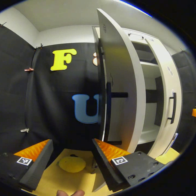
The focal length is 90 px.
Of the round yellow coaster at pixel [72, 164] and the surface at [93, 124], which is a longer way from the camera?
surface at [93, 124]

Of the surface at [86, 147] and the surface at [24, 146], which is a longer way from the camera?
surface at [86, 147]

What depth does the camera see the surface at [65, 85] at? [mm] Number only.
847

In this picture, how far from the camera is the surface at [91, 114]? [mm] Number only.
877

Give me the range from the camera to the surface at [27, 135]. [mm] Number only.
603

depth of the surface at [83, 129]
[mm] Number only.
857

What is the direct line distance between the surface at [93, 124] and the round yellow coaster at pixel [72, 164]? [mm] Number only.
502

